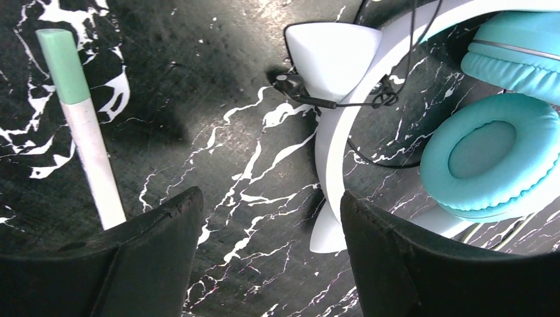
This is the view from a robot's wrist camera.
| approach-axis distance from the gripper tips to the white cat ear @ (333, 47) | 5.3 centimeters |
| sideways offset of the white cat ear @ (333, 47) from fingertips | right 3.2 centimeters |
